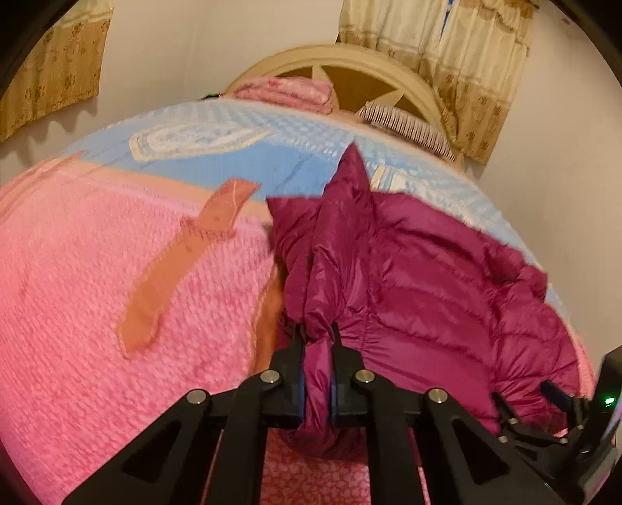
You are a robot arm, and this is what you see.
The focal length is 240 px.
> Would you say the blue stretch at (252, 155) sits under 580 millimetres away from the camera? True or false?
True
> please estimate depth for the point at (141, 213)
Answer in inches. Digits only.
8.9
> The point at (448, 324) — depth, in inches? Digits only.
6.1
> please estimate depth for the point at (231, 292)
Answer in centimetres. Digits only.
18.8
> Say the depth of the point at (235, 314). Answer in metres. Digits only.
0.174
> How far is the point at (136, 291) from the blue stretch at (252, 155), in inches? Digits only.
13.8
